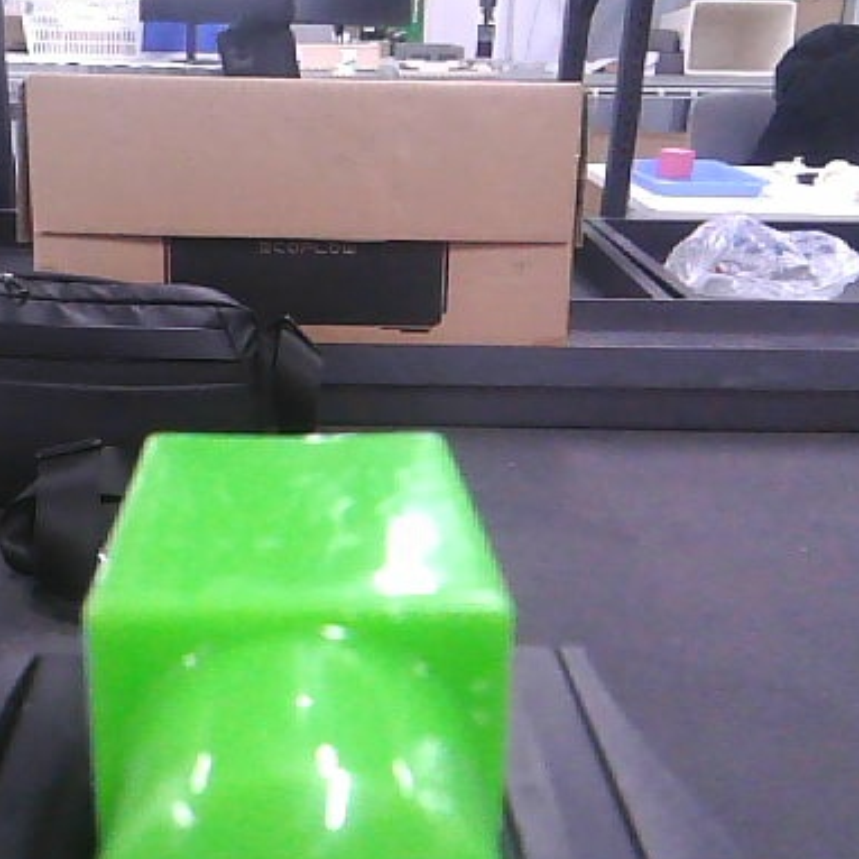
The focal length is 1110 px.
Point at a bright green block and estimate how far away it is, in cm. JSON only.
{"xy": [299, 611], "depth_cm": 8.2}
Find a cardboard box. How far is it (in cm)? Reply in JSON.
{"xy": [375, 209], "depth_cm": 90.1}
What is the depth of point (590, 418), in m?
0.95
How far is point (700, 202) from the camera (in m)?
2.02
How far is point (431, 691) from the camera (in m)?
0.08
